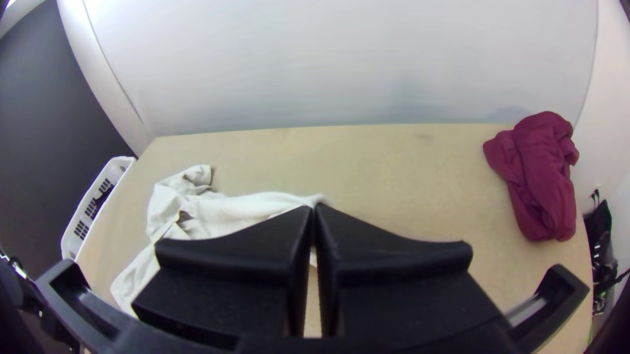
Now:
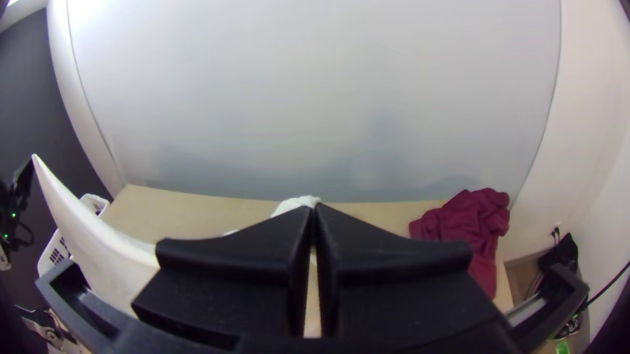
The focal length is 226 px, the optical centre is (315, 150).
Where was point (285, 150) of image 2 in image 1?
[333, 72]
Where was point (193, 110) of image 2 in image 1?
[225, 40]
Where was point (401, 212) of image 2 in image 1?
[471, 132]
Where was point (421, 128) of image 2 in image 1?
[480, 46]
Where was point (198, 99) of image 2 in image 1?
[231, 27]
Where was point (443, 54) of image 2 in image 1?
out of view
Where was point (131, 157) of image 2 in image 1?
[158, 111]
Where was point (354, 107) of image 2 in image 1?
[409, 19]
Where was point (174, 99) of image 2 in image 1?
[203, 33]
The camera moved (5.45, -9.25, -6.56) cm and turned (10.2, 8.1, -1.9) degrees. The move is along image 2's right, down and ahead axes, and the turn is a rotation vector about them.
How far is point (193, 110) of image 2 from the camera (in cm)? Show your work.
In image 1: (225, 40)
Lens distortion: too large to triangulate
Depth: about 58.9 cm
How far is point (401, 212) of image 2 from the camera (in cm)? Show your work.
In image 1: (471, 132)
Lens distortion: too large to triangulate
Depth: about 45.9 cm
